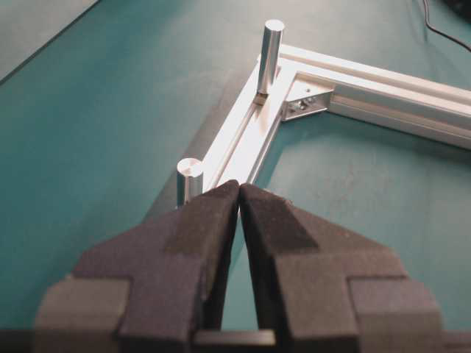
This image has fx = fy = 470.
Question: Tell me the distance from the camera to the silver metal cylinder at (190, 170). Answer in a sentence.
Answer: The range from the camera to the silver metal cylinder at (190, 170) is 20.7cm.

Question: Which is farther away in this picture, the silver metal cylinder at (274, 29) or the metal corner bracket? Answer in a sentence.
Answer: Between the metal corner bracket and the silver metal cylinder at (274, 29), the one that lies farther from the camera is the metal corner bracket.

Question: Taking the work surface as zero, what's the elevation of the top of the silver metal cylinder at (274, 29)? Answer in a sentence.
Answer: The top of the silver metal cylinder at (274, 29) is 8.0cm above the work surface.

